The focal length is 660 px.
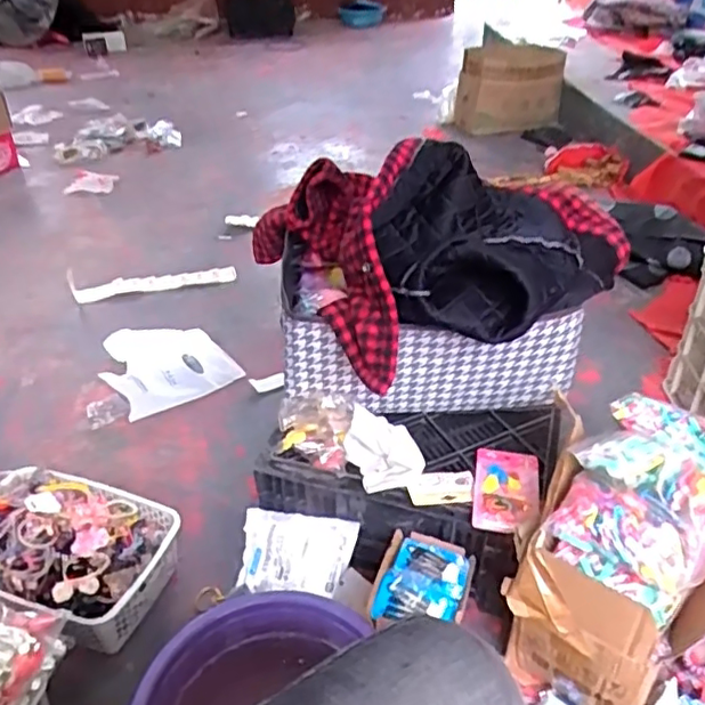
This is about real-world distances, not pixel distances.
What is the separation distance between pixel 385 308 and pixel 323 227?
317 mm

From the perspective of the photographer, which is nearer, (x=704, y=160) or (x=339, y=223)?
(x=339, y=223)

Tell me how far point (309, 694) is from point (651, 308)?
1433 millimetres

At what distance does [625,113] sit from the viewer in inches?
87.36

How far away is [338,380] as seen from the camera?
2.977ft

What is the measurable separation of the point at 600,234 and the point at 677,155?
1139 millimetres

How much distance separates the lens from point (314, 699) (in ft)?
1.209

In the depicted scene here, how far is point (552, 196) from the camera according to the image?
37.10 inches

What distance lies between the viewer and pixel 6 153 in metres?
2.534

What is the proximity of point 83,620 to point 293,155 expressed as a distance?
6.300 ft

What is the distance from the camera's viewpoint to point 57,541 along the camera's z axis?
0.903 m

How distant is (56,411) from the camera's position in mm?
1356

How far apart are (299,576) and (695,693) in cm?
51.6

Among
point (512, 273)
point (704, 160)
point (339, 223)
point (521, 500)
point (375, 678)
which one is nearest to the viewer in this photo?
point (375, 678)

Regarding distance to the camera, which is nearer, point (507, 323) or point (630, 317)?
point (507, 323)

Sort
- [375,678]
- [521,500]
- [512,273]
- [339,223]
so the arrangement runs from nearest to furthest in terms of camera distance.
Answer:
[375,678] < [512,273] < [521,500] < [339,223]

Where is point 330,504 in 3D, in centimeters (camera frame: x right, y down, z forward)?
(-3.0, 20.8, 90.3)

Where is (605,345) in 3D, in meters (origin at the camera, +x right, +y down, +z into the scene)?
(0.522, -0.015, 1.364)

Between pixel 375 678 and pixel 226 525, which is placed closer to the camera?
pixel 375 678

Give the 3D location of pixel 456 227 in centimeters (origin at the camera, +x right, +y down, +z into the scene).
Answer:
(13.1, -15.6, 82.6)

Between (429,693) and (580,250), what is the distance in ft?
2.067

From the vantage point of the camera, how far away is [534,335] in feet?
2.802

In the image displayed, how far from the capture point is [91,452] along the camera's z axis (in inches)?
47.25
